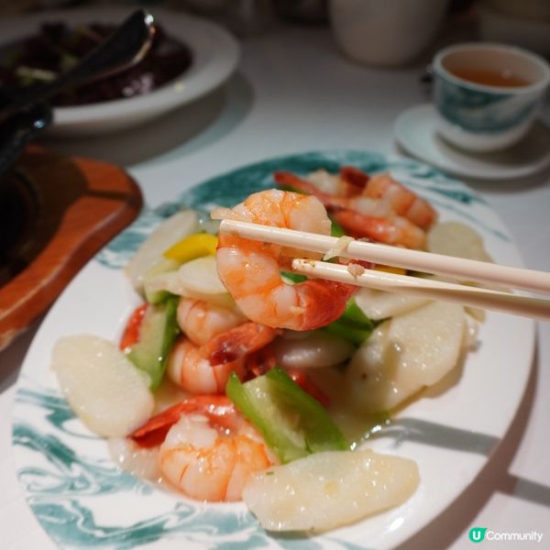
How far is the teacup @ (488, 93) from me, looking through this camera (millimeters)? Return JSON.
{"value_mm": 528}

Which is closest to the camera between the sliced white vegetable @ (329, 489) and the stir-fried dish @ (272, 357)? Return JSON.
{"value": "sliced white vegetable"}

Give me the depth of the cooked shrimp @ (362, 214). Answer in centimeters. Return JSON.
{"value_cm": 44.8}

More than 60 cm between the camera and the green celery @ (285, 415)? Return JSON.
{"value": false}

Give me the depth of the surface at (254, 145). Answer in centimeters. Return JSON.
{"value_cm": 61.4}

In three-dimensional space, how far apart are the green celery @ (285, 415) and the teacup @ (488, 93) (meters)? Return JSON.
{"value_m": 0.255}

